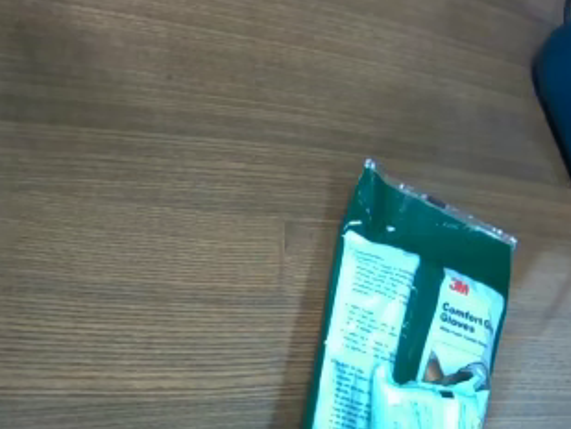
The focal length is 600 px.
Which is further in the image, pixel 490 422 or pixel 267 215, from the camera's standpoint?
pixel 490 422

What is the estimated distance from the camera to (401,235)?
0.37 metres

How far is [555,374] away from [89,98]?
36.0 cm

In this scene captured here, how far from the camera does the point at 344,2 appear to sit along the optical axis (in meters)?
0.41

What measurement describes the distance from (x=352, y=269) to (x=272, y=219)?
0.06 meters

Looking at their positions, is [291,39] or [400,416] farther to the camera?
[291,39]

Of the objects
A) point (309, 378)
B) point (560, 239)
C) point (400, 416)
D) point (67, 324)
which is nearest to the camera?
point (67, 324)

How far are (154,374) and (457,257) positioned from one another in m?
0.20

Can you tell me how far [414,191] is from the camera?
39.1cm

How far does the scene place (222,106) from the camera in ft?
1.15

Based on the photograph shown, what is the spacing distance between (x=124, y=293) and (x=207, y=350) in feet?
0.18

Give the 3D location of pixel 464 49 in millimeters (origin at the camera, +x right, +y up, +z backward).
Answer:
(129, 119, -448)

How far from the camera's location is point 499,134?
44.7 centimetres

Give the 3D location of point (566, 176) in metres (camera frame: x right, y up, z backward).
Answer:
(0.215, 0.028, -0.472)

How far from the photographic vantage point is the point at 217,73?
0.35 meters

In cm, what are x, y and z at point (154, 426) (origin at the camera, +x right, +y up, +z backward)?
(-6.7, -10.7, -29.5)

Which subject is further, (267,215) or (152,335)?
(267,215)

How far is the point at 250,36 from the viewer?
368 mm

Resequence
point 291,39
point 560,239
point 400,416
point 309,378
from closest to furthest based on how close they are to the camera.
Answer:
point 400,416 → point 309,378 → point 291,39 → point 560,239

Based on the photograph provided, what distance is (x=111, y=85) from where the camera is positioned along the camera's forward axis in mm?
322

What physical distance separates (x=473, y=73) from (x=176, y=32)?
8.78 inches

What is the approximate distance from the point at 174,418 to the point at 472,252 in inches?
8.59

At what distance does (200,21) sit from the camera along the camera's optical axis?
35.4 centimetres
